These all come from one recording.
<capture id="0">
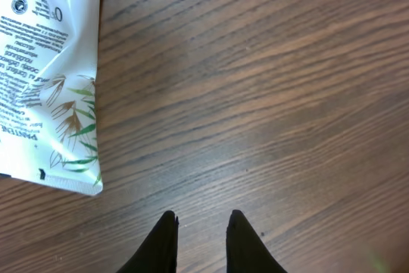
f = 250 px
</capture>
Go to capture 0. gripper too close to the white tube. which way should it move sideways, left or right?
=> right
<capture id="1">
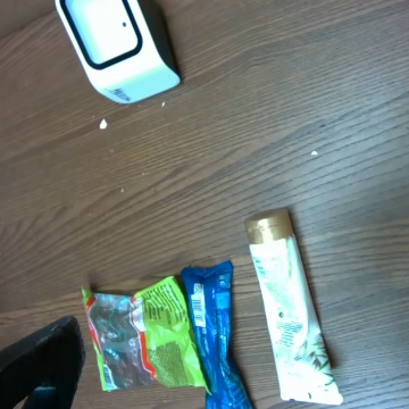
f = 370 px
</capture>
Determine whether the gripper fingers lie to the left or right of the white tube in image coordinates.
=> left
